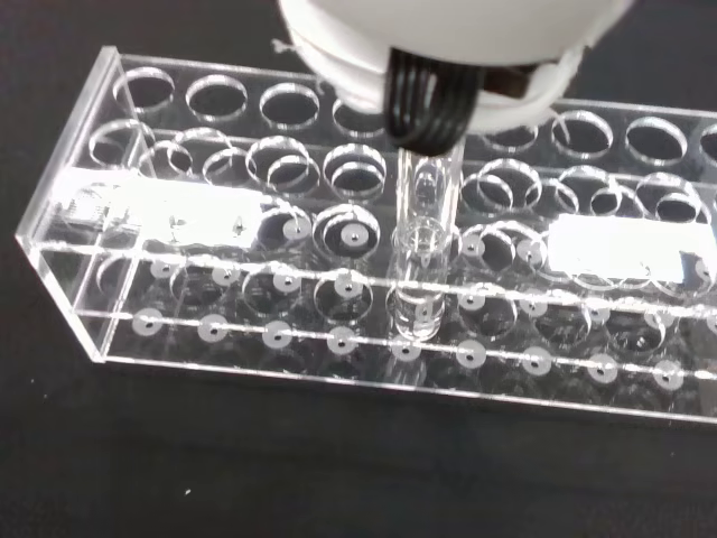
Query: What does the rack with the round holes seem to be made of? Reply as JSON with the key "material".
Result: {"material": "clear plastic, probably acrylic"}
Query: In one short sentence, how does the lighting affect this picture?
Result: Strong light causes bright white glare in patches on the left and right.
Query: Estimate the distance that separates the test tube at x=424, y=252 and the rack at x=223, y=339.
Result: 9.1 cm
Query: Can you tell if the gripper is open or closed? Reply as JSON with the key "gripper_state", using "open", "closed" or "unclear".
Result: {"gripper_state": "unclear"}
